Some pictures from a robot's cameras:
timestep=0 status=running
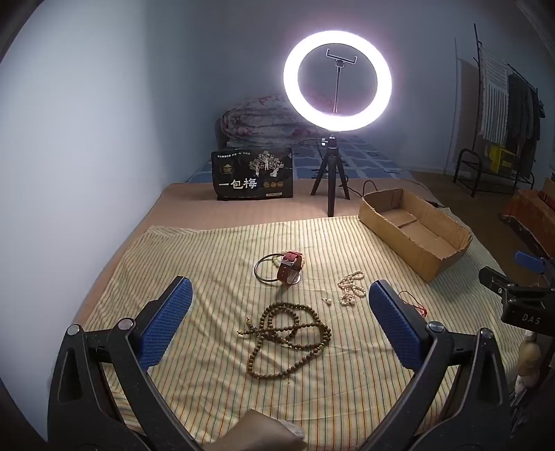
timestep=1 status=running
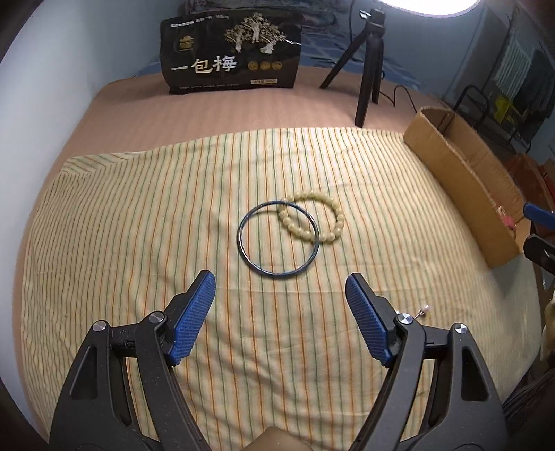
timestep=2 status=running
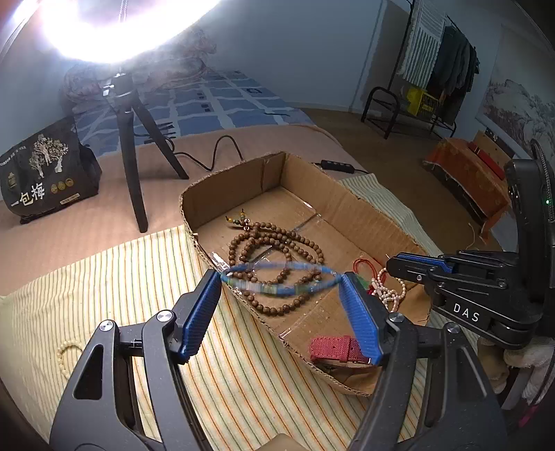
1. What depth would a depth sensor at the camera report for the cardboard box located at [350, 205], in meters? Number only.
0.256
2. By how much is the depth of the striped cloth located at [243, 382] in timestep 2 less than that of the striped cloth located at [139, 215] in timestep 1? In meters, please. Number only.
0.033
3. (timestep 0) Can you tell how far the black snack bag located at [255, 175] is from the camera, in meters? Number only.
0.607
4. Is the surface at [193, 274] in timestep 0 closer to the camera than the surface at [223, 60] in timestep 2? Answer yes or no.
yes
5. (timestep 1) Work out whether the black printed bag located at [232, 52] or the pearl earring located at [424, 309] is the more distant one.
black printed bag
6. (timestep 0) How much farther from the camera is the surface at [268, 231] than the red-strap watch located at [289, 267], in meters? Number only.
0.158
